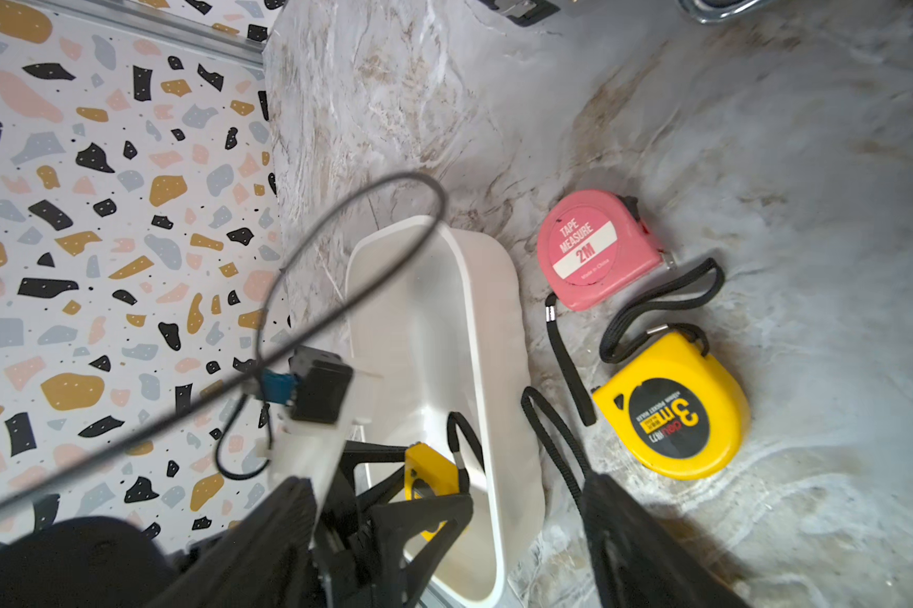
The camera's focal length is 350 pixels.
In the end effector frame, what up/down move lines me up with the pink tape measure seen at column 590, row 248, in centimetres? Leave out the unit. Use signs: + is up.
+2.1
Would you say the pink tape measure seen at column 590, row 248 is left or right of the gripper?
right
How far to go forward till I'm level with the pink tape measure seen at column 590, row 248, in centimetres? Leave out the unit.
12.2
